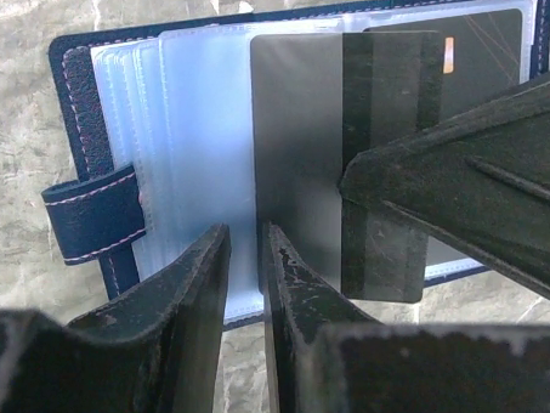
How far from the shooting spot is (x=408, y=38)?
142 mm

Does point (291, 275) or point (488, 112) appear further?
point (488, 112)

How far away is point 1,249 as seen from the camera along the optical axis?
0.137 metres

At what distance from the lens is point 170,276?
10.0 centimetres

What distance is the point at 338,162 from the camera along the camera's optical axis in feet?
0.488

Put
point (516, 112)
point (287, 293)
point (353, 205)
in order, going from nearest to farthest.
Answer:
1. point (287, 293)
2. point (516, 112)
3. point (353, 205)

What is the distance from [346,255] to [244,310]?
1.62 inches

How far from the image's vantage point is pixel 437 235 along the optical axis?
13.5 centimetres

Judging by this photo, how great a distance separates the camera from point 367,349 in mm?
33

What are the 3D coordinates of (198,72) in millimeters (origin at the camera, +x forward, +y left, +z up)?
(130, 21, 37)

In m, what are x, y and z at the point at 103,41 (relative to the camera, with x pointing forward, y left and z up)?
(0.125, 0.047, 0.045)

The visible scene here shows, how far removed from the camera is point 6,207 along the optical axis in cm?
13.3

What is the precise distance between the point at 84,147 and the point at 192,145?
1.19 inches

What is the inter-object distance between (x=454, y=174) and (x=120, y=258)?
0.100 m

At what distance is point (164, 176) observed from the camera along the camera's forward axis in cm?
13.9

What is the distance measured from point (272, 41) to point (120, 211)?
6.4 centimetres

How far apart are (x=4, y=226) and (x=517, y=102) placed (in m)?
0.143

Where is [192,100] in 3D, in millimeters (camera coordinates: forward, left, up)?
(132, 23, 30)

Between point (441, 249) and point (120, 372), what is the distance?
161mm

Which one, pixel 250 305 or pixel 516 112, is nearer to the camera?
pixel 516 112

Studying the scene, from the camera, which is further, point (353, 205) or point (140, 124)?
point (353, 205)

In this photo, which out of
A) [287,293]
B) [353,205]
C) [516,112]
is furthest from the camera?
[353,205]

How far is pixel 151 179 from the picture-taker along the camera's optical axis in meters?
0.137
